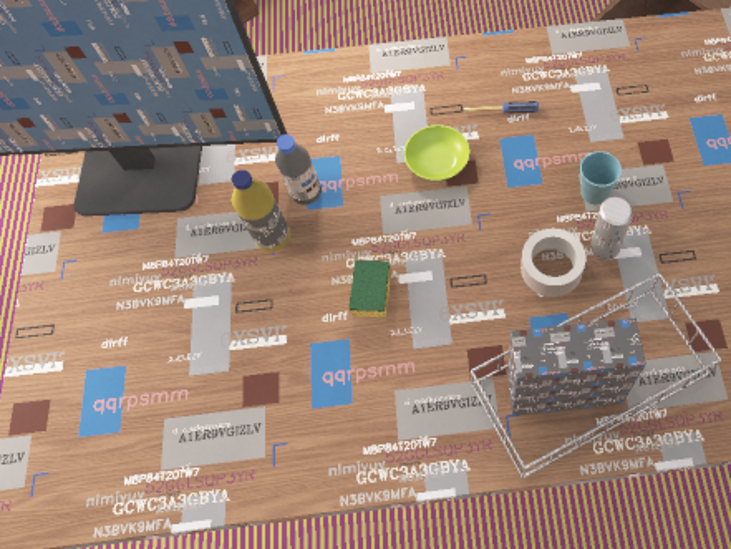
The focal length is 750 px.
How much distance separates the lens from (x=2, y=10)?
1105mm

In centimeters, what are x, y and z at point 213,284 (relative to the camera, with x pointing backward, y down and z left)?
(-136.6, 1.7, 25.9)

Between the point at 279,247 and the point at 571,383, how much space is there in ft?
1.920

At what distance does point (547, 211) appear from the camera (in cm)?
133.1

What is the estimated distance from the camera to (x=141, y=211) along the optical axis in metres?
1.441

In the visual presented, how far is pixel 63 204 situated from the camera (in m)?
1.482

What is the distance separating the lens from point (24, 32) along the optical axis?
3.746ft

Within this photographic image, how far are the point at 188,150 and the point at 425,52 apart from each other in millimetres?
504

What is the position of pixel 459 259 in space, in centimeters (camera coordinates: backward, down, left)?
(-131.6, -2.6, -16.9)

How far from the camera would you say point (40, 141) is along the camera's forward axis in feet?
4.560

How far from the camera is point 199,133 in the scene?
135.0 cm

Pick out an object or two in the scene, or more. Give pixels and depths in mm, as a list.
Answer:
- sponge [370, 289]: 1280 mm
- cup [599, 173]: 1318 mm
- bottle [297, 171]: 1311 mm
- can [610, 228]: 1170 mm

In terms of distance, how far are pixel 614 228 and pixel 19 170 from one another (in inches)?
87.58

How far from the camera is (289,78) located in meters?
1.540

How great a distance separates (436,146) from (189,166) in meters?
0.464
